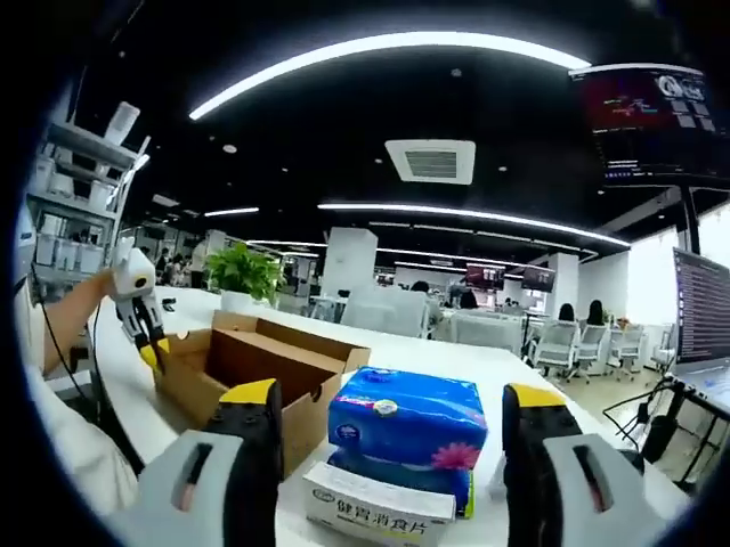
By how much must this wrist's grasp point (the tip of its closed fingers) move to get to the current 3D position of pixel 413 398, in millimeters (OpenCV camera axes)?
(14, 51, 64)

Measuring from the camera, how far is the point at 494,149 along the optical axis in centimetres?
226.1

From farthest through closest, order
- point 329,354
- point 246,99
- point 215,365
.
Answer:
point 246,99
point 329,354
point 215,365

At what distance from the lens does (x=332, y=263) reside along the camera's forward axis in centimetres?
536.8

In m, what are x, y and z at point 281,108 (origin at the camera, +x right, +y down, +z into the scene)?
(-1.134, -1.844, 1.956)

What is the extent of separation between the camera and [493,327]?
3.810ft

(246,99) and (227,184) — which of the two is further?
(227,184)

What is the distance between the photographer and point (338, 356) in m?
0.480

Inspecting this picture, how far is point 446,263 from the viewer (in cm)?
489.0

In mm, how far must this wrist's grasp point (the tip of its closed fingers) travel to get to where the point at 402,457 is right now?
104

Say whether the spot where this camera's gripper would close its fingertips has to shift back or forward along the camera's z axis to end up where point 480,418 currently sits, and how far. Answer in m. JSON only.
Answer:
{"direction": "forward", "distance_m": 0.035}

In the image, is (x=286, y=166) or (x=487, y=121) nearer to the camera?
(x=487, y=121)

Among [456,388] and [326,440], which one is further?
[326,440]

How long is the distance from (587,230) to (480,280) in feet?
8.881

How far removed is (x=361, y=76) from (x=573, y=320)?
333.1cm

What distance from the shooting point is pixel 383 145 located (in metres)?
2.576

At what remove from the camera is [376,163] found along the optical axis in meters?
2.990

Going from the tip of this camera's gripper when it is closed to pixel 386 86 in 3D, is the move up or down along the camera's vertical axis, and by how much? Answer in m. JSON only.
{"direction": "up", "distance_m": 1.782}

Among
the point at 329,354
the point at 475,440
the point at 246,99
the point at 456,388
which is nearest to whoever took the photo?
the point at 475,440

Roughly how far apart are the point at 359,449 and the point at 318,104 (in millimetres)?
2695

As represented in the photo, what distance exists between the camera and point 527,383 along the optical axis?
0.561 m

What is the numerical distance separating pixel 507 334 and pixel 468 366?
50.1 centimetres

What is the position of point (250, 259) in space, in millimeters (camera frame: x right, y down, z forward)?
(-537, -73, 849)

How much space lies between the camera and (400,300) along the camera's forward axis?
136.3 cm

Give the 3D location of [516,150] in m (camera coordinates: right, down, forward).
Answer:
(1.492, -1.446, 2.163)

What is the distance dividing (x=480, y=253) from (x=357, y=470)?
16.932 ft

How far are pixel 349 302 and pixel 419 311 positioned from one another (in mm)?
412
